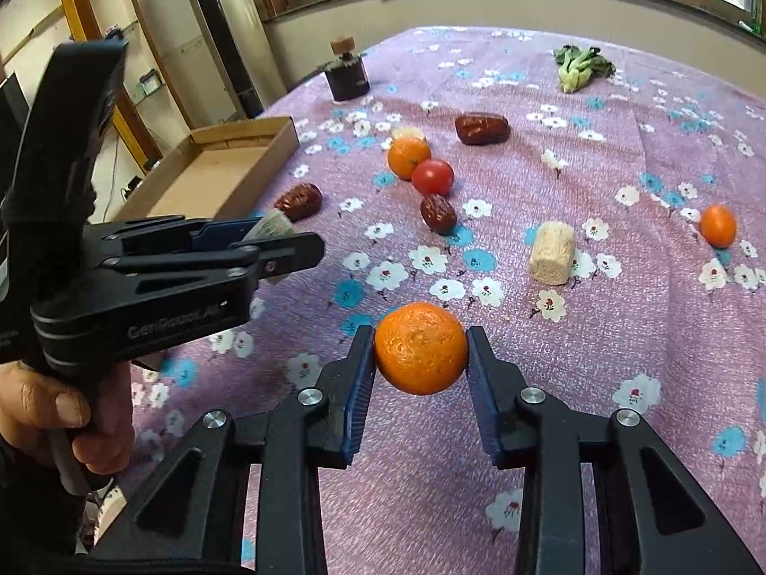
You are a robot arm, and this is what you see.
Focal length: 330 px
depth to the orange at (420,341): 4.1 inches
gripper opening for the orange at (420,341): 1.2 inches
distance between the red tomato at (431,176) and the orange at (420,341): 6.3 inches
